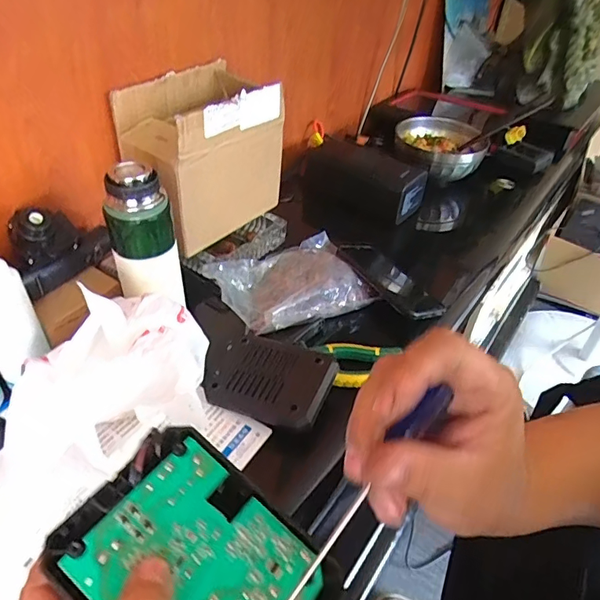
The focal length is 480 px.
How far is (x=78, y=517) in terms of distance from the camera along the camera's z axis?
0.772 ft

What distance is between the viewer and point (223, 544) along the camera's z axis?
24.0cm

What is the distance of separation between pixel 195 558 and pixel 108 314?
0.257 metres

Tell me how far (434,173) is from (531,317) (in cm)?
53.8

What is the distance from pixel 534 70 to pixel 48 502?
1095 mm

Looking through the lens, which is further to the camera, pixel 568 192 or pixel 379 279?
pixel 568 192

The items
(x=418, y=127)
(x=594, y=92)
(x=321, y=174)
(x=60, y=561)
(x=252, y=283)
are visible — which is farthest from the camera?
(x=594, y=92)

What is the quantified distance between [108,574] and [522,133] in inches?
38.50

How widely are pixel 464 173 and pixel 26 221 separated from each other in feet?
2.243

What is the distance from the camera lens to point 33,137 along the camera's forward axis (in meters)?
0.512

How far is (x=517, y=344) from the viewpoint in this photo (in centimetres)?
108.2

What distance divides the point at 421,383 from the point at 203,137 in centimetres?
44.4

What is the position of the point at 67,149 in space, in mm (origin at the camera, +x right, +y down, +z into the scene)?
(-266, -173, 548)

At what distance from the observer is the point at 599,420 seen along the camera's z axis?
311 millimetres

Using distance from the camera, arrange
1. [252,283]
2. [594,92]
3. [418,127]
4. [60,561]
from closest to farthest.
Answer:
[60,561], [252,283], [418,127], [594,92]

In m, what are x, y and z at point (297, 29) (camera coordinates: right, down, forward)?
(-0.005, -0.471, 0.830)

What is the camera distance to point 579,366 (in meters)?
1.030

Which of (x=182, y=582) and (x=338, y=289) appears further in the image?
(x=338, y=289)

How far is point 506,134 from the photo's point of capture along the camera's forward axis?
91.7cm

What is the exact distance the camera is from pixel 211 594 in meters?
0.227

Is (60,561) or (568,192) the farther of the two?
(568,192)

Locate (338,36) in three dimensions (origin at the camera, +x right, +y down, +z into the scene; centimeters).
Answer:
(7.1, -49.0, 88.8)

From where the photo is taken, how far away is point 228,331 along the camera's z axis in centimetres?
59.4
